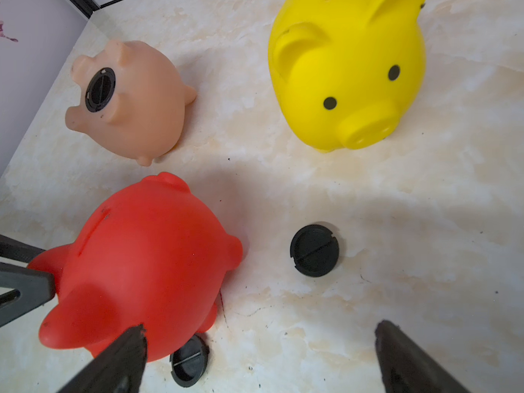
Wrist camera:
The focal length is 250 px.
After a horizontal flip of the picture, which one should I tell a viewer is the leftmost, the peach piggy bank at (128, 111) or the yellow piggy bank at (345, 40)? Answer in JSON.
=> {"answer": "the yellow piggy bank"}
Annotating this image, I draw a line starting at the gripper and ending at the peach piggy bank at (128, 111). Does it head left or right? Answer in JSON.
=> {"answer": "left"}
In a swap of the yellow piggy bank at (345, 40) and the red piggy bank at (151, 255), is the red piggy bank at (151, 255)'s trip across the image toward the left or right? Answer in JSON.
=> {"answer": "right"}
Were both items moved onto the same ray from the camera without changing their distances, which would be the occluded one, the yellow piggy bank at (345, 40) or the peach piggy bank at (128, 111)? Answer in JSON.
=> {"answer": "the peach piggy bank"}
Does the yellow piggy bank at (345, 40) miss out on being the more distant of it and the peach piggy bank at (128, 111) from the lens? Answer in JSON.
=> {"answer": "yes"}
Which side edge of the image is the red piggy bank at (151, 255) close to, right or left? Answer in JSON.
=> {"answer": "left"}
